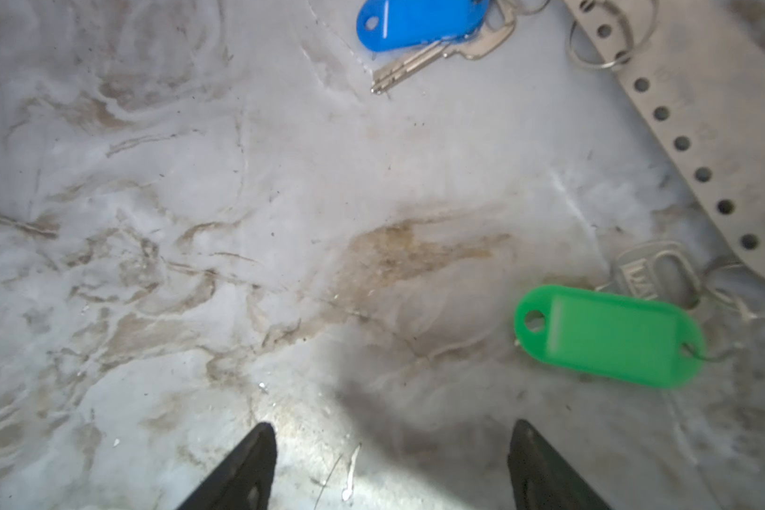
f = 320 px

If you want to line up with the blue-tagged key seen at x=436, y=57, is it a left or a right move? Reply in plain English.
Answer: Right!
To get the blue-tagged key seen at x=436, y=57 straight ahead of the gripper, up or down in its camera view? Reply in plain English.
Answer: Move up in the image.
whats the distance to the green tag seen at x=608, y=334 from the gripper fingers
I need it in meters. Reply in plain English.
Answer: 0.070 m from the fingertips.
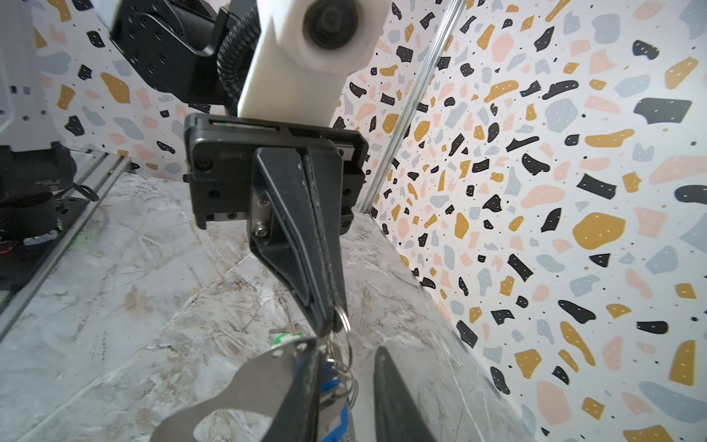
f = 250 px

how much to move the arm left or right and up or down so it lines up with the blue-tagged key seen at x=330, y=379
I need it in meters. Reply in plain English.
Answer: Adjust 0.005 m left and 0.003 m down.
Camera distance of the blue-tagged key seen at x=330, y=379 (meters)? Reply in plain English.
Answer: Approximately 0.092 m.
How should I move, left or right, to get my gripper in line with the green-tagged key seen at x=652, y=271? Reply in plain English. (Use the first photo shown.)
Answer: It's right for the green-tagged key seen at x=652, y=271.
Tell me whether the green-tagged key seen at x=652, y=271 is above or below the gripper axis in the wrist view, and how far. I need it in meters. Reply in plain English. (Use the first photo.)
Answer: Shift 0.042 m up to line up.
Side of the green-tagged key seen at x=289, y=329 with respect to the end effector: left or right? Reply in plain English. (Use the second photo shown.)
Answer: Left!
